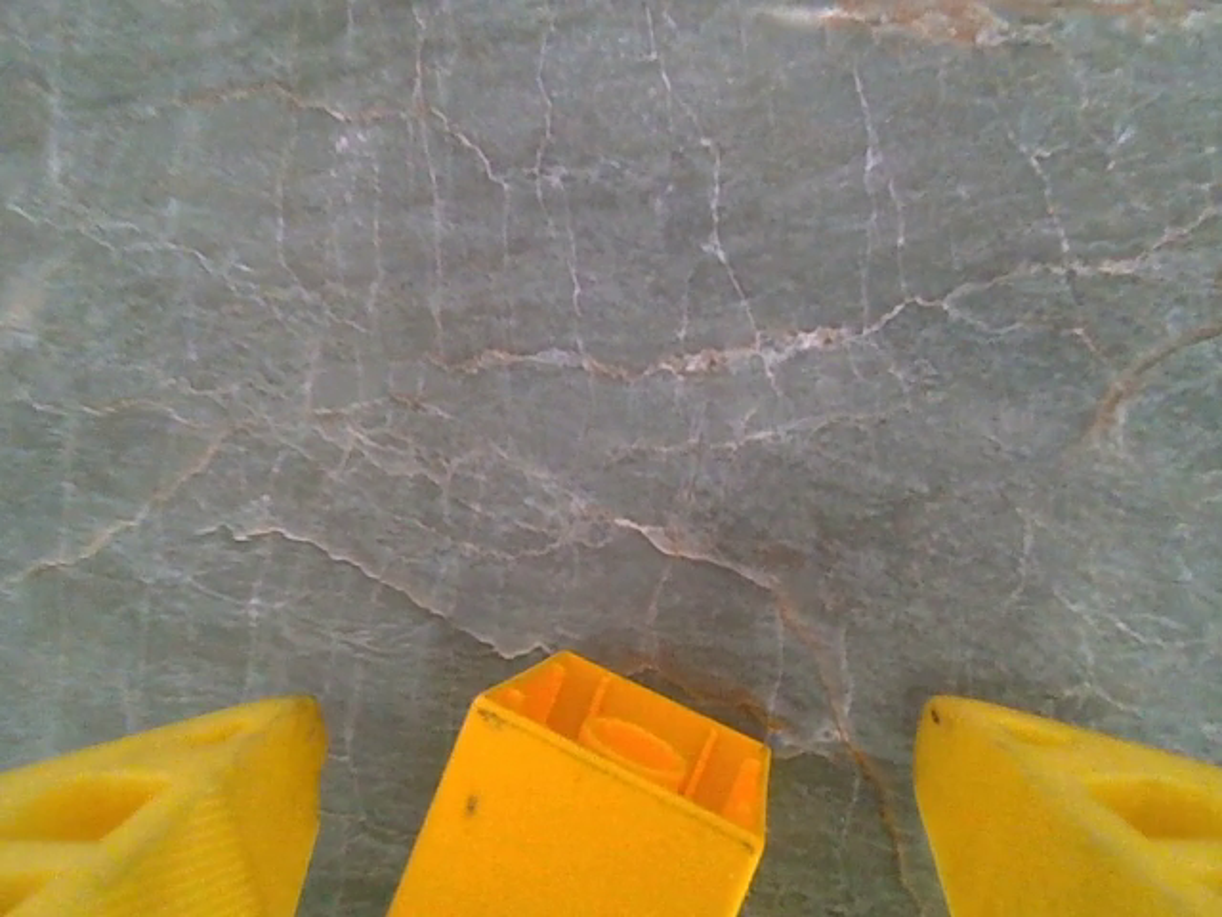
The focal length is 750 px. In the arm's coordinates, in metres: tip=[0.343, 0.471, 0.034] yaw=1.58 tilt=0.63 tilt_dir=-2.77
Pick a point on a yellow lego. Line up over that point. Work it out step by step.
Yellow lego: at (592, 797)
Where the gripper would land: (621, 733)
Offset right in the image ≈ 0.002 m
Offset up in the image ≈ -0.002 m
Image right, in the arm's axes = (cos(yaw), sin(yaw)) = (cos(1.58), sin(1.58)) = (-0.009, 1.000)
Image up, in the arm's axes = (-sin(yaw), cos(yaw)) = (-1.000, -0.009)
Move = offset right * image right + offset up * image up = 0.002 * (-0.009, 1.000) + (-0.002) * (-1.000, -0.009) = (0.002, 0.002) m
Target = tip + move = (0.343, 0.471) + (0.002, 0.002) = (0.345, 0.473) m
Length of the move = sqrt(0.002^2 + 0.002^2) = 0.003 m
Lined up already (within 0.02 m)? 0.003 < 0.02, so yes
